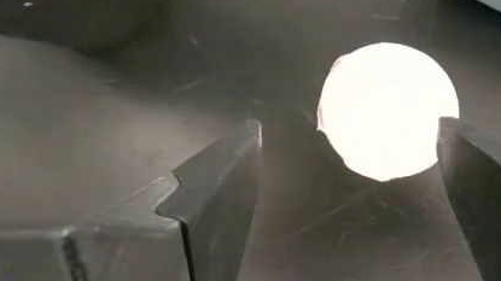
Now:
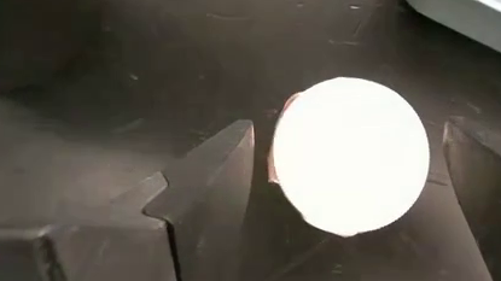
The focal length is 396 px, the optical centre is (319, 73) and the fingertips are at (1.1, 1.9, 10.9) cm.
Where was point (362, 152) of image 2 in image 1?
[398, 108]
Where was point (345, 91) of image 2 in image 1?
[386, 57]
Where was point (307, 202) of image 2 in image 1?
[348, 148]
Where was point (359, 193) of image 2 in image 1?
[393, 143]
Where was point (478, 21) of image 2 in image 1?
out of view
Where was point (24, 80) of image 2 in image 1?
[98, 41]
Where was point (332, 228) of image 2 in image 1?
[369, 174]
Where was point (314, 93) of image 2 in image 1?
[357, 54]
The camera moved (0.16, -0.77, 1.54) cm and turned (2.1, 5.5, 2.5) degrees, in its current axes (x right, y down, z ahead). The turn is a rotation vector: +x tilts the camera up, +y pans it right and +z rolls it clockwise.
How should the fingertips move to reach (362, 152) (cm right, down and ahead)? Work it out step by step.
In image 1: (398, 108)
Lens distortion: small
Corrected for the turn = (398, 108) rotated by (-2.1, -5.5, -2.5) degrees = (361, 119)
Disparity in y = 119 − 152 = -33 px
Pixels from centre = 119 − 73 = 46 px
Depth = (focal length × move down − pixels from centre × move ahead) / disparity = (396 × (-0.77) − 46 × 1.54) / (-33) = (-304.92 − 70.84) / (-33) = -375.76 / (-33) = 11.4 cm
Right of the camera = (x − centre x) × depth / focal length = (362 − 319) × 11.4 / 396 = 1.2 cm
Down from the camera = (y − centre y) × depth / focal length = (152 − 73) × 11.4 / 396 = 2.3 cm
Offset = (right, down, depth) − fingertips = (1.2, 2.3, 11.4) − (1.1, 1.9, 10.9) = (0.1, 0.4, 0.5) cm
Is that point where the fingertips would close? yes
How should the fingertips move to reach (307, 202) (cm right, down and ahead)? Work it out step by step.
In image 1: (348, 148)
Lens distortion: small
Corrected for the turn = (348, 148) rotated by (-2.1, -5.5, -2.5) degrees = (314, 162)
Disparity in y = 162 − 202 = -40 px
Pixels from centre = 162 − 73 = 89 px
Depth = (focal length × move down − pixels from centre × move ahead) / disparity = (396 × (-0.77) − 89 × 1.54) / (-40) = (-304.92 − 137.06) / (-40) = -441.98 / (-40) = 11.0 cm
Right of the camera = (x − centre x) × depth / focal length = (307 − 319) × 11.0 / 396 = -0.3 cm
Down from the camera = (y − centre y) × depth / focal length = (202 − 73) × 11.0 / 396 = 3.6 cm
Offset = (right, down, depth) − fingertips = (-0.3, 3.6, 11.0) − (1.1, 1.9, 10.9) = (-1.4, 1.7, 0.1) cm
Is that point where the fingertips would close? maybe
